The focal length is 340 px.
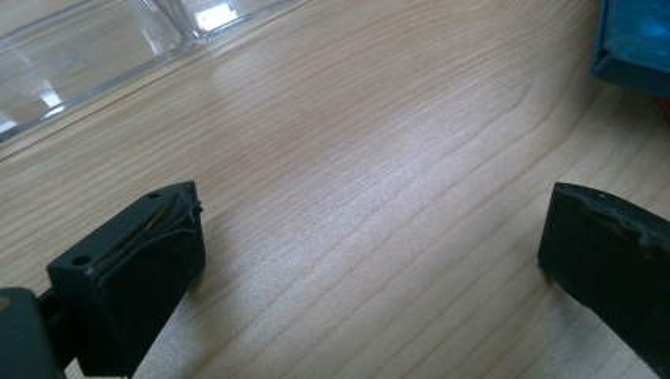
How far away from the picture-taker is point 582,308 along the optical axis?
8.6cm

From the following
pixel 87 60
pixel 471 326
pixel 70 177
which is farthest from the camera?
pixel 87 60

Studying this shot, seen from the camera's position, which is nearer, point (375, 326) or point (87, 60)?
point (375, 326)

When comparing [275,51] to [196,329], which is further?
[275,51]

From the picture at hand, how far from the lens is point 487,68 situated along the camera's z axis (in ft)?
0.400

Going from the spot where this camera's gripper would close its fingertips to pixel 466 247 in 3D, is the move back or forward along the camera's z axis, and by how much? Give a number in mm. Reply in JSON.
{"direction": "back", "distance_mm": 19}

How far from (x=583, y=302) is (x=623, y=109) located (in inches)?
3.10

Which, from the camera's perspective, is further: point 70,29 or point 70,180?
point 70,29

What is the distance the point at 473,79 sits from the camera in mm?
120

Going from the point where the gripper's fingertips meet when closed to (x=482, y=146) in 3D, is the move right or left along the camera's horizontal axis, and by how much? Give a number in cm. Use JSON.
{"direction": "right", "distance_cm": 3.7}

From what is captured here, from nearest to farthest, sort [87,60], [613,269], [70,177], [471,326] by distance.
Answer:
[613,269], [471,326], [70,177], [87,60]

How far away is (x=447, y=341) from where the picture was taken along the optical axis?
0.274ft

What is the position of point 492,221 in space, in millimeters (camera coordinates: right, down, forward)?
(45, 9, 97)

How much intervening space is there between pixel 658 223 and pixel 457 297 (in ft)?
0.143

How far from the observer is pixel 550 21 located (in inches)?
5.20

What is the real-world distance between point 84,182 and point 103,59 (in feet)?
0.169

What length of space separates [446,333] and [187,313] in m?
0.066

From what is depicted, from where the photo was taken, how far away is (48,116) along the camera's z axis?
11.5cm

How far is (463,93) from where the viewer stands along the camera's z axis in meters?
0.117

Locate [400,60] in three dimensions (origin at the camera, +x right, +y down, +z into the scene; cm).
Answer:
(2.4, -4.6, 12.4)

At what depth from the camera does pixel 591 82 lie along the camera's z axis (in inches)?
4.66

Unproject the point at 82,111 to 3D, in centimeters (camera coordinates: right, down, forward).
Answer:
(-8.5, -2.6, 11.6)

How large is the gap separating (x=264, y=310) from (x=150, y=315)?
3.0 cm

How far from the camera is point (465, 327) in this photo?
85mm

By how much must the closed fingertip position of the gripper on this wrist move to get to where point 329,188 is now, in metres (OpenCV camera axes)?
(-0.012, -0.007, -0.010)

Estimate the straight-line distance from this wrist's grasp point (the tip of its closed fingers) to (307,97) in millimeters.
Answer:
43

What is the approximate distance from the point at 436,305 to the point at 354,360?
2.5 centimetres
